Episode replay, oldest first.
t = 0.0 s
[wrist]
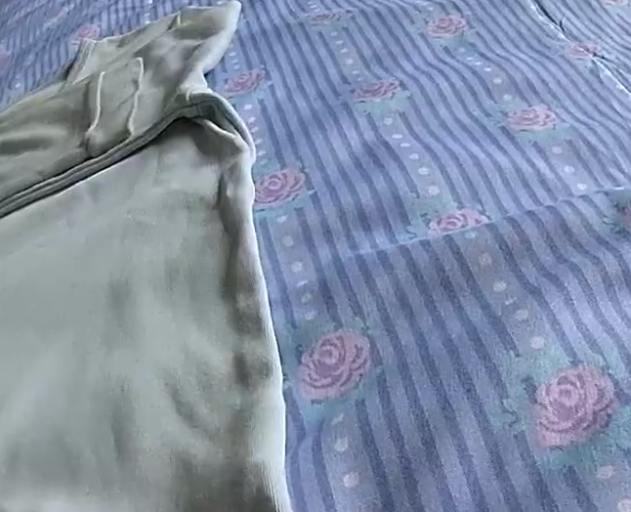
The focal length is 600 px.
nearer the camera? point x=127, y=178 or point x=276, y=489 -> Point x=276, y=489.
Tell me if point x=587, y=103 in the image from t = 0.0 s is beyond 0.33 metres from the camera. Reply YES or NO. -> NO.
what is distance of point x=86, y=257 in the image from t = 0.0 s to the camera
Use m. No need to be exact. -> 0.23 metres.
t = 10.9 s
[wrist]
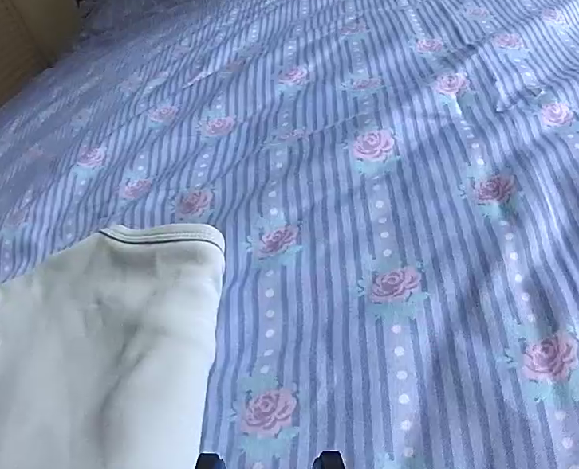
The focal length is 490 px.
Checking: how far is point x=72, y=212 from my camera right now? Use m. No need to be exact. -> 0.32 metres.
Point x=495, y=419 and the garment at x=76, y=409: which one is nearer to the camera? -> Point x=495, y=419.
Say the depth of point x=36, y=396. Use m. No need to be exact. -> 0.19 metres.
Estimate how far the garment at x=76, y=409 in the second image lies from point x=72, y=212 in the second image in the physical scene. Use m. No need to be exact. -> 0.19 metres.
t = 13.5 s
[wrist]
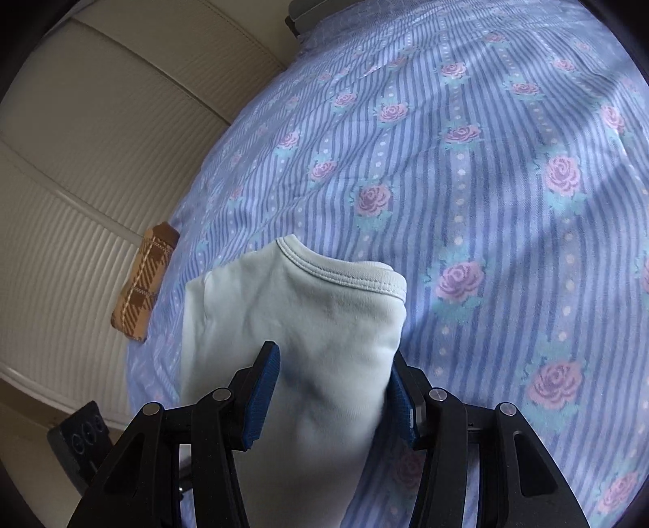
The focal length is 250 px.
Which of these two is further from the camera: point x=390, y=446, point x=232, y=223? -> Point x=232, y=223.
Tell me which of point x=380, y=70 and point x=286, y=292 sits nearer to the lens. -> Point x=286, y=292.
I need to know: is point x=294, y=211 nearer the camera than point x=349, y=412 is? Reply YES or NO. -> NO.
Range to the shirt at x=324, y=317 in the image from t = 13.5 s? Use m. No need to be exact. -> 0.10 metres.
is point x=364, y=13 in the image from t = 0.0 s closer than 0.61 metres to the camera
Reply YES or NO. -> YES.
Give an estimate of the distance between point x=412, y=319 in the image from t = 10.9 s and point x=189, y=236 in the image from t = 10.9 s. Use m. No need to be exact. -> 0.10 metres.
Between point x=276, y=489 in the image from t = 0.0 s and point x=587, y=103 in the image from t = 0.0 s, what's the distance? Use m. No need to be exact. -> 0.20 metres.
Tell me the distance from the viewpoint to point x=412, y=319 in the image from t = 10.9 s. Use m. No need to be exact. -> 0.18 metres.
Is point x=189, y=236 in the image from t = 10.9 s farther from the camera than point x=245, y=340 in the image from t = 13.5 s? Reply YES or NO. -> YES.
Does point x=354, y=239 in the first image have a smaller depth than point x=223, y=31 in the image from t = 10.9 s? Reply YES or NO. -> YES.
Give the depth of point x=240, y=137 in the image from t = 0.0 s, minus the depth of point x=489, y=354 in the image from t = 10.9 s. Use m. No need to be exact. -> 0.09 metres.
